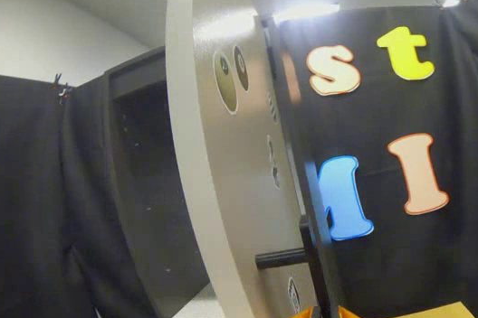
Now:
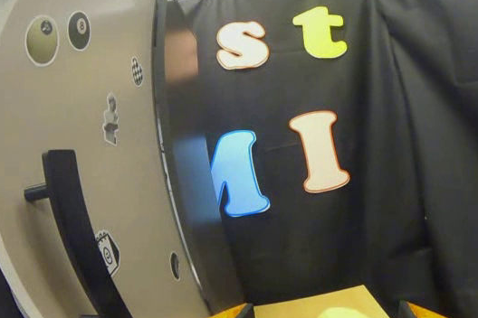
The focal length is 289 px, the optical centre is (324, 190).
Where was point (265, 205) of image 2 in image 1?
[369, 228]
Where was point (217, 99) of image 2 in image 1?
[318, 126]
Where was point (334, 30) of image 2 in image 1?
[419, 50]
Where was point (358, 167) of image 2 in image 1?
[455, 188]
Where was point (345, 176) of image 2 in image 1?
[444, 197]
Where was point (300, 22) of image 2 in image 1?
[384, 43]
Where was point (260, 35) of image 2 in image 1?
[348, 59]
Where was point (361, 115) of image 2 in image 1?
[455, 136]
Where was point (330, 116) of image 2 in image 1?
[427, 139]
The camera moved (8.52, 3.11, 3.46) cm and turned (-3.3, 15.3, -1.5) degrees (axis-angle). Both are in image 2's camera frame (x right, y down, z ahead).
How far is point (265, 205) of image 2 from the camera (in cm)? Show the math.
In image 1: (369, 228)
Lens distortion: too large to triangulate
Estimated depth ≈ 92.6 cm
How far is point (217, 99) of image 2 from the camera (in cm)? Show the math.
In image 1: (318, 126)
Lens distortion: too large to triangulate
Estimated depth ≈ 87.2 cm
